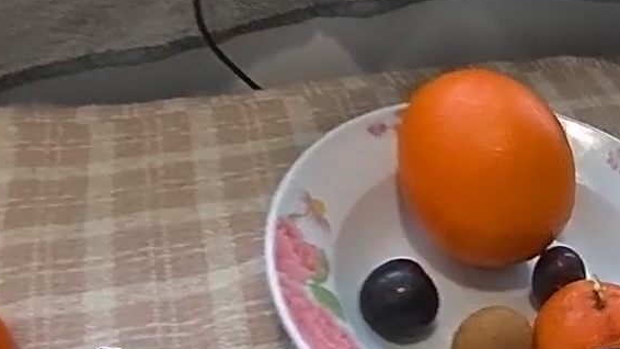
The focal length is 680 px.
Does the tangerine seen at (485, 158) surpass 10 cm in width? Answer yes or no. no
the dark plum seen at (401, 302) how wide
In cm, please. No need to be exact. approx. 3 cm
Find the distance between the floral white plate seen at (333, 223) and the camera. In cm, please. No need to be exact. approx. 25 cm
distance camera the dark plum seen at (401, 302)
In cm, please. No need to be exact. approx. 22 cm
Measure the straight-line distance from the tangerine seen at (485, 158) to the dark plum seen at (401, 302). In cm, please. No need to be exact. approx. 6 cm
